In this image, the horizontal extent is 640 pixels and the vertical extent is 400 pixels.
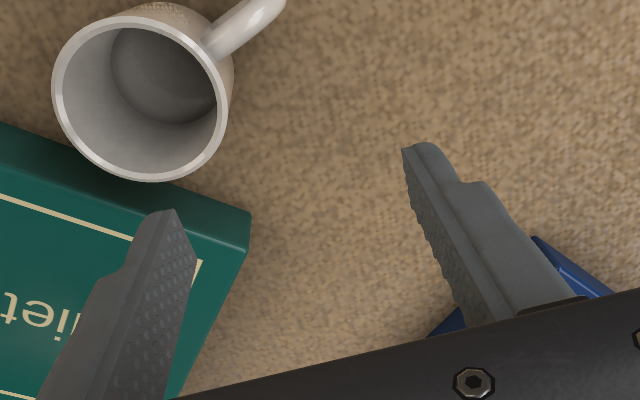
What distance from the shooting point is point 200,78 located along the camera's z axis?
0.244 metres

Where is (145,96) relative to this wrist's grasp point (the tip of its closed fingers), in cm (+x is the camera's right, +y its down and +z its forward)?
(-7.8, -5.3, 9.4)

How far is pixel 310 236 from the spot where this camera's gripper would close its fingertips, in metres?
0.148

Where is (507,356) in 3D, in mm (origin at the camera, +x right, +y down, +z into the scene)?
(22, 18, 59)

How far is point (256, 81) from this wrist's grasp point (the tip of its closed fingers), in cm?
12.0

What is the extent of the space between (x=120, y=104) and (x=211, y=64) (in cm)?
7.6

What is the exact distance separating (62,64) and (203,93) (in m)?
0.074

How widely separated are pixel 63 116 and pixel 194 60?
70 mm

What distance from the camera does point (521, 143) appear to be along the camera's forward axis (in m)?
0.280

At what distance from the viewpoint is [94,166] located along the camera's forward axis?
25.5 cm

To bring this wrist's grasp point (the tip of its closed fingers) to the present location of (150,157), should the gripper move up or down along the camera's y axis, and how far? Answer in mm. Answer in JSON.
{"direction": "up", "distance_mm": 20}

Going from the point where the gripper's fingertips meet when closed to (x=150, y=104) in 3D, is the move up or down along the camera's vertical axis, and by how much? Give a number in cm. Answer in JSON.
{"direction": "up", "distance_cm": 4.9}

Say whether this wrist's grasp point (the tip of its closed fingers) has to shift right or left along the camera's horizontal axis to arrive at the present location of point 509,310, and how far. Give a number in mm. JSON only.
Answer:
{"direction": "right", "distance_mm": 39}

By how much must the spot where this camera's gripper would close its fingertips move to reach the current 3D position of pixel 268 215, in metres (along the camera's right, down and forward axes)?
(-0.022, 0.007, 0.138)

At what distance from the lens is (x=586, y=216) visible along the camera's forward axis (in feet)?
1.004

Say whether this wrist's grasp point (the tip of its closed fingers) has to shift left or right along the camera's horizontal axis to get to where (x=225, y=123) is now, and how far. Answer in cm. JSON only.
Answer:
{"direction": "left", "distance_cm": 3.0}

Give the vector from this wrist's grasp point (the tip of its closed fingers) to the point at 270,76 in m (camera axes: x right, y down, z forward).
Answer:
(-0.017, -0.064, 0.100)

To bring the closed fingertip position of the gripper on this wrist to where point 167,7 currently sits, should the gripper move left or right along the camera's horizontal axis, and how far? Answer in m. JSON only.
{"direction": "left", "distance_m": 0.057}

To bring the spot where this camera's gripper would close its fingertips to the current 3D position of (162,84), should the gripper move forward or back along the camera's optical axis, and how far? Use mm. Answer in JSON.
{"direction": "forward", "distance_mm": 92}

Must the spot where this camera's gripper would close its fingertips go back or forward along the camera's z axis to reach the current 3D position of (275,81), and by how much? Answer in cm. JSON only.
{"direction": "forward", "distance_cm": 10.1}
